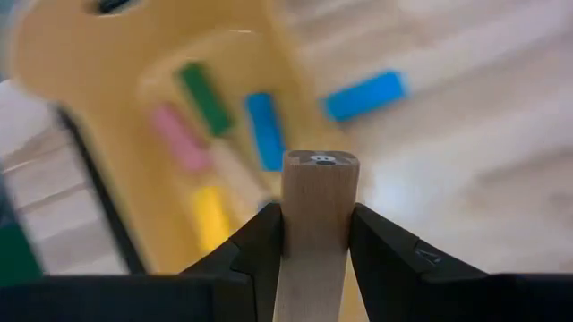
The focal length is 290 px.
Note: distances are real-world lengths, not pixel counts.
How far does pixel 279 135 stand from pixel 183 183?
0.115 metres

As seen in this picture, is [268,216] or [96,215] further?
[96,215]

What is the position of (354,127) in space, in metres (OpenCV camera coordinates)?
(0.066, -0.036, 0.289)

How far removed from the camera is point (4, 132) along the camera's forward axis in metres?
0.333

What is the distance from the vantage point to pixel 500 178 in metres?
0.279

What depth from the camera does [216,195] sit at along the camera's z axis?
300mm

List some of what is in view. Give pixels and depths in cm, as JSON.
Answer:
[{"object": "green bar", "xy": [201, 95], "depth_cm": 28.9}, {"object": "pink bar", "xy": [179, 137], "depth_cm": 29.8}, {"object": "plain wooden bar", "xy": [315, 215], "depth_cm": 9.5}, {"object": "yellow bar", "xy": [212, 219], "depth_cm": 29.9}, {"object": "blue bar", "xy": [265, 131], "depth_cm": 28.0}]

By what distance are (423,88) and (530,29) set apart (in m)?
0.106

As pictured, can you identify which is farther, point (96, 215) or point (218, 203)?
point (96, 215)

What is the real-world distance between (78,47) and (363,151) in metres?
0.263

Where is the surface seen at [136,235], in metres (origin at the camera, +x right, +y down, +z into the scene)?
(-0.129, 0.061, 0.243)

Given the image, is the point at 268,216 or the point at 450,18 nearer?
the point at 268,216

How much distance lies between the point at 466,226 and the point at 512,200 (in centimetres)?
4.9

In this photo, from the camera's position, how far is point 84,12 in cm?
20.9

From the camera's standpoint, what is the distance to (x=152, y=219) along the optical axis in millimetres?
263

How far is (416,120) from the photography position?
0.924ft

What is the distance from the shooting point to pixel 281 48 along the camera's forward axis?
0.286 meters

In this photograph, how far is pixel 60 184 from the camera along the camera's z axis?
0.332 metres
